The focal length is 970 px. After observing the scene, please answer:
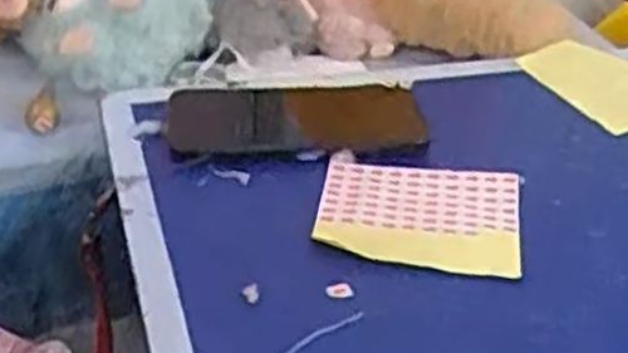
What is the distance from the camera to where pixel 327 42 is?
2.569 feet

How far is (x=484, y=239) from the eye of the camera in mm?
555

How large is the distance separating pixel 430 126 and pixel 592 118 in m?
0.119

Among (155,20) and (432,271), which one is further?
(155,20)

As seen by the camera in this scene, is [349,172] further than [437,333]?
Yes

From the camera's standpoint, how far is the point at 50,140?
2.239 ft

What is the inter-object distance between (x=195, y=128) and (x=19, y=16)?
0.654 ft

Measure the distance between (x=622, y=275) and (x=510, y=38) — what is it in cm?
28.8

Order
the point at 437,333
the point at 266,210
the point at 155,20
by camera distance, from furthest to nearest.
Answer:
the point at 155,20, the point at 266,210, the point at 437,333

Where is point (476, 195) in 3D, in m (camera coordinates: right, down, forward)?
(0.102, 0.012, 0.602)

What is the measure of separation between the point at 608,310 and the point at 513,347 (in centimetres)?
6.2

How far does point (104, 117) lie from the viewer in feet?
2.181

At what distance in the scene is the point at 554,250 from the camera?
568 mm

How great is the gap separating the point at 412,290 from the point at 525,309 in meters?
0.063

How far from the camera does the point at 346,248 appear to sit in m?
0.549

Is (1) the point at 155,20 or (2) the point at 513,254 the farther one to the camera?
(1) the point at 155,20

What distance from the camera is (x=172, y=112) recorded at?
0.639 m

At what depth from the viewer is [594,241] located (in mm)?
574

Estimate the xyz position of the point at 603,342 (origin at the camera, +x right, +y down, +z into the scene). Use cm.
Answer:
(15.1, 8.7, 49.4)

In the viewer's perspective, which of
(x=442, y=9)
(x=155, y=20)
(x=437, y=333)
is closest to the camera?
(x=437, y=333)

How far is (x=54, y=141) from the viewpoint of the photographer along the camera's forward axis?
682mm

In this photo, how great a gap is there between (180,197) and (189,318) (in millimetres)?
102

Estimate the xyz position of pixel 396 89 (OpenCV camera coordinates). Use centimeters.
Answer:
(5.9, -6.1, 69.0)
